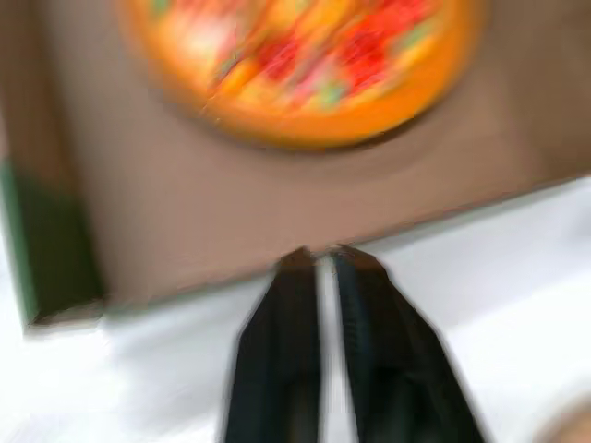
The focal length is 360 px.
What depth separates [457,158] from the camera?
0.180 m

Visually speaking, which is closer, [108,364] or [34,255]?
[34,255]

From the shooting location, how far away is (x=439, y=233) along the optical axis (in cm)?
16.9

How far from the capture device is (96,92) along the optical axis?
0.154 meters

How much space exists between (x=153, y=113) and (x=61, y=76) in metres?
0.041

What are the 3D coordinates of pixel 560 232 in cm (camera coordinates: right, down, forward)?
(13.1, 0.5, 17.8)

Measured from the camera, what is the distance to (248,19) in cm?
15.4

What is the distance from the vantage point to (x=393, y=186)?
17.2cm

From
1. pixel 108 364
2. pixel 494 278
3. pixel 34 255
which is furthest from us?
pixel 494 278

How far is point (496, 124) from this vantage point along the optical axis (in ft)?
0.615

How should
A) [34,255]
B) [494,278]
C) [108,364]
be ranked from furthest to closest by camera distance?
1. [494,278]
2. [108,364]
3. [34,255]

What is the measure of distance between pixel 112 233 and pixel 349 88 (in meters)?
0.115

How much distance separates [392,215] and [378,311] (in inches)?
4.11

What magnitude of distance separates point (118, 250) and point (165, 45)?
0.086 metres

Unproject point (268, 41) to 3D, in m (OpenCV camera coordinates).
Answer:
(-0.012, -0.076, 0.154)

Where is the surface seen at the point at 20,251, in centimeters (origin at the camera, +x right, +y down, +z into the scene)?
(-6.8, 0.8, 8.9)

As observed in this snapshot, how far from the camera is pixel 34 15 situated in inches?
5.90

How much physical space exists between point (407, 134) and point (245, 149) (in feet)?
0.264

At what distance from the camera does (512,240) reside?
17.3cm

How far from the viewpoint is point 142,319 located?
143 millimetres

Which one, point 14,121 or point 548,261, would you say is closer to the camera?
point 14,121

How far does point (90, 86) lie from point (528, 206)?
0.211 meters
